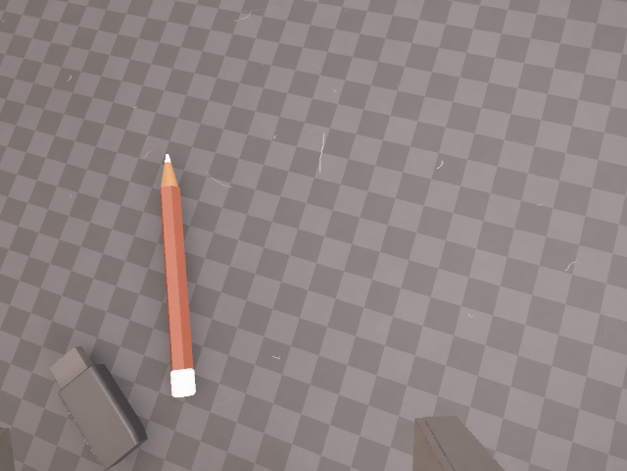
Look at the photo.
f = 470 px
Question: Range to the plug at (98, 407)?
Answer: about 20.5 centimeters

Question: Find the depth of the pencil at (176, 286).
Answer: about 21.7 centimeters

Question: distance from camera to the spot at pixel (625, 59)?
Answer: about 22.9 centimeters

Question: Find the distance between the spot at pixel (134, 239) and the camera.
Answer: about 23.4 centimeters

Question: Estimate the camera's range to the spot at pixel (495, 155).
Answer: about 22.6 centimeters

Question: What's the 3D distance the plug at (98, 407) to the pencil at (176, 286)?
Answer: about 6.4 centimeters

Question: What's the camera depth reading for the spot at pixel (381, 235)?
Answer: about 22.3 centimeters

Question: In this photo, does the spot at pixel (360, 208) lie less than 10 centimeters from the point the shot was taken from?
Answer: nope

